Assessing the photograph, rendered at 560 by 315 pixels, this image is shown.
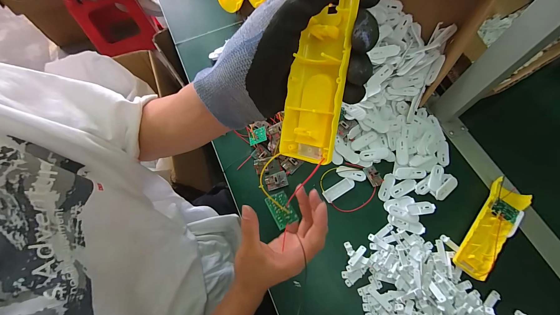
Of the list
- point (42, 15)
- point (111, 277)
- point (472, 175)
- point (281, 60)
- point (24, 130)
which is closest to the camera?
point (281, 60)

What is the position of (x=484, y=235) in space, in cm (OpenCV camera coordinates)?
(29.3, 11.2, 34.9)

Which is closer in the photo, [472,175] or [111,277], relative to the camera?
[111,277]

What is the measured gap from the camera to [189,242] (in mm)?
431

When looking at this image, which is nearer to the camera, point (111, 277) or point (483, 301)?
point (111, 277)

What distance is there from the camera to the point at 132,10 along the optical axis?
3.934 feet

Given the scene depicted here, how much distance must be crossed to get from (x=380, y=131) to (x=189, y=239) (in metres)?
0.39

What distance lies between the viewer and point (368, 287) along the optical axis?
353 millimetres

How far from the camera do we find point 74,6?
1.07 meters

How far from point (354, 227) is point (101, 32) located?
149.7cm

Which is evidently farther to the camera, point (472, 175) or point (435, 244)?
point (472, 175)

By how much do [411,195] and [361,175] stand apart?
0.08m

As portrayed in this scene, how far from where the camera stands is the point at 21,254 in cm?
20.8

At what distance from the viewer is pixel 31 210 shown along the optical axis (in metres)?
0.23

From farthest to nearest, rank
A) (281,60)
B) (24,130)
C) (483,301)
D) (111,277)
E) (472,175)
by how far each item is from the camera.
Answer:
(472,175)
(483,301)
(111,277)
(24,130)
(281,60)

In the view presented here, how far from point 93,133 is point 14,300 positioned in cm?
16.5

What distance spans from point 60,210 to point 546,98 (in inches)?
34.68

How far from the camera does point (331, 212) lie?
1.304 ft

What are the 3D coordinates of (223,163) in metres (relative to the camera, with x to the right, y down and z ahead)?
(-0.100, 0.010, 0.431)

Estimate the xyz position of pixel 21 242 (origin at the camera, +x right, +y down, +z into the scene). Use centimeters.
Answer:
(-22.5, 7.4, 21.1)

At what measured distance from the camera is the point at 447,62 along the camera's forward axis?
377mm

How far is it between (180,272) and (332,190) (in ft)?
0.90

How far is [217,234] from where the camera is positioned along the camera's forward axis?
1.659 ft
